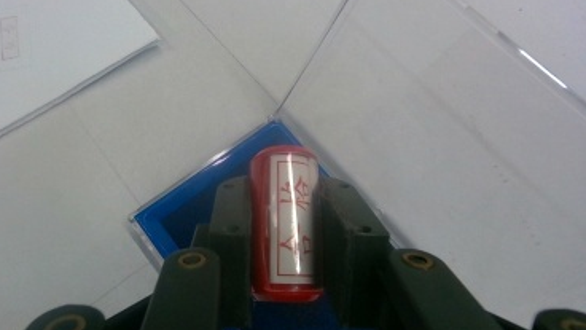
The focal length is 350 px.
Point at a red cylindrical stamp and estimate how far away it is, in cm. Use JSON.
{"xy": [284, 166], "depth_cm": 10.0}
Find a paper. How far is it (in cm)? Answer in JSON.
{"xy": [13, 50], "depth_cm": 19.1}
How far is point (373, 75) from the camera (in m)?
0.204
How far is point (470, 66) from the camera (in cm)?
21.1
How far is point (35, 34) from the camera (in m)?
0.195
